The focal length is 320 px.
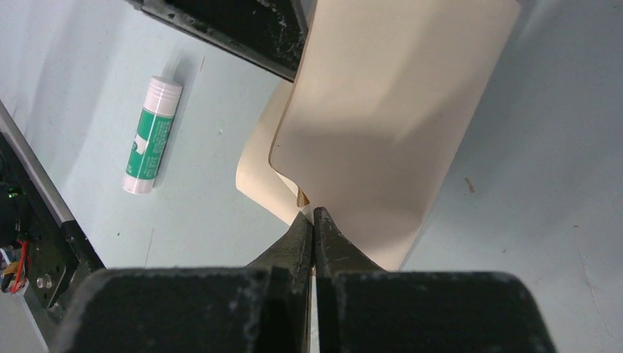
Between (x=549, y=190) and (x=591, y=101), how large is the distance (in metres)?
0.04

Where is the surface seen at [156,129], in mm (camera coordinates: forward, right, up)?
(210, -105, 32)

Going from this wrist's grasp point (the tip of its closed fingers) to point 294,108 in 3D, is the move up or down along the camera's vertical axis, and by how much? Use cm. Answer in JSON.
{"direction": "up", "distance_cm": 4.9}

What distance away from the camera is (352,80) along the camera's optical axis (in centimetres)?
13.1

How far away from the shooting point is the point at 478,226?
13.6 centimetres

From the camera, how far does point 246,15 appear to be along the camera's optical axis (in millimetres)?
133

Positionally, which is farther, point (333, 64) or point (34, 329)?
point (34, 329)

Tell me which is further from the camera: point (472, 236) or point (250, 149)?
point (250, 149)

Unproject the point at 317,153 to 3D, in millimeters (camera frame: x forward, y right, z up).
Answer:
(142, 2, 11)

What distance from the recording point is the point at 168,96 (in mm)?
207

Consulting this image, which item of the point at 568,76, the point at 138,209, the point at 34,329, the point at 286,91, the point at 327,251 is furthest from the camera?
the point at 34,329

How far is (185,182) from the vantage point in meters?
0.22

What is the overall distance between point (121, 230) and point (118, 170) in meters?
0.05

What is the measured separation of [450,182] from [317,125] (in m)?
0.07

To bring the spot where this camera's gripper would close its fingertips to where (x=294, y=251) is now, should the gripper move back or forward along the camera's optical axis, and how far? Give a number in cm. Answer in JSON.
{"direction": "back", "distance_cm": 5.8}

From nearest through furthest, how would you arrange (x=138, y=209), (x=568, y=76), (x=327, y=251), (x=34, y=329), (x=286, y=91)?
(x=327, y=251)
(x=568, y=76)
(x=286, y=91)
(x=138, y=209)
(x=34, y=329)

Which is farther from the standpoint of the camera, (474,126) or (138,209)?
(138,209)

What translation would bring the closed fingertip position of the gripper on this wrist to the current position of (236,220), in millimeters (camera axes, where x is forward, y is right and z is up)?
(50, -48, -9)

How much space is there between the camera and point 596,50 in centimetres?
11.5

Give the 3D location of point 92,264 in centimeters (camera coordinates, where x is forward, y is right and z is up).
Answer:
(27.5, -19.4, -7.6)

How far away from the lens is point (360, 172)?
0.453 ft

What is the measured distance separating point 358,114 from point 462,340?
4.37 inches

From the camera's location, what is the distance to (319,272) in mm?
78

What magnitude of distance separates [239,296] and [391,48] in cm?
11.6

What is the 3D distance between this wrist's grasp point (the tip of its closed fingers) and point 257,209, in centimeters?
5.3

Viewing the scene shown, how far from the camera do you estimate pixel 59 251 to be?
0.28m

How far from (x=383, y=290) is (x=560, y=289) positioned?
13.1cm
